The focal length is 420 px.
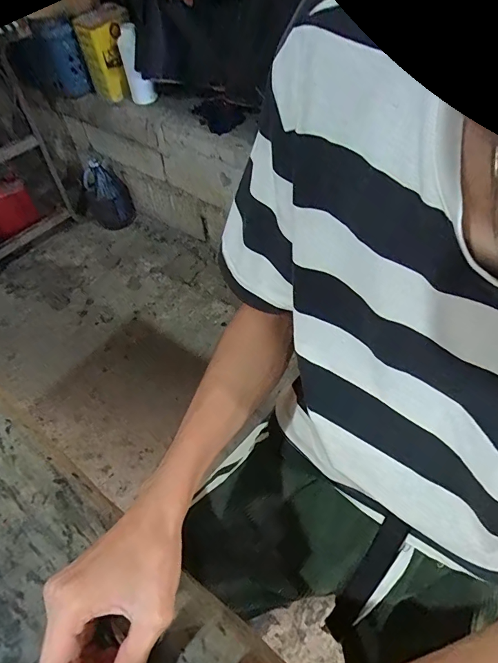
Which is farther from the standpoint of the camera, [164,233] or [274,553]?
[164,233]

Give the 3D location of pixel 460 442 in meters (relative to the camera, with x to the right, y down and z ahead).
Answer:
(0.156, 0.082, 0.314)

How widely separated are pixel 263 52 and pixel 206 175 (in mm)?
449

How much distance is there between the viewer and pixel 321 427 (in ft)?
1.31

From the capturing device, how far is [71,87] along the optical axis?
160.8cm

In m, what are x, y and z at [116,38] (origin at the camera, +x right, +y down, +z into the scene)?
(-0.459, -1.012, 1.469)

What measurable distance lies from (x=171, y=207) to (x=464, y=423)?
5.502 ft

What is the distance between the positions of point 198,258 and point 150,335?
43.8cm

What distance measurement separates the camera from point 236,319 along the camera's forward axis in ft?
1.40

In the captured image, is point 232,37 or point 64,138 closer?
point 232,37

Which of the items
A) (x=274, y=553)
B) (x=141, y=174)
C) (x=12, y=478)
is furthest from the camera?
(x=141, y=174)

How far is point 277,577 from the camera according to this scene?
1.505 ft

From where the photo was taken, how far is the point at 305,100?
0.818ft

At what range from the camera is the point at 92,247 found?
178.1cm

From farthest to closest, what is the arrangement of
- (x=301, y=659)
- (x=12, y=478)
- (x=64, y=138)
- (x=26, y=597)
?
(x=64, y=138), (x=301, y=659), (x=12, y=478), (x=26, y=597)

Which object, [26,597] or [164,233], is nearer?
[26,597]

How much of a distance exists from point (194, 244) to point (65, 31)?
3.057 ft

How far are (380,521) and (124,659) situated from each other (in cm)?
24.8

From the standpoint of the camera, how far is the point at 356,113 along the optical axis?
23.4 cm

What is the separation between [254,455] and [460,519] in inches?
8.77

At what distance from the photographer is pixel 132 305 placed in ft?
5.19

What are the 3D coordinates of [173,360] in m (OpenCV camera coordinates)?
(-0.255, 0.096, 1.432)

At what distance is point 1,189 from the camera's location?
1.59m
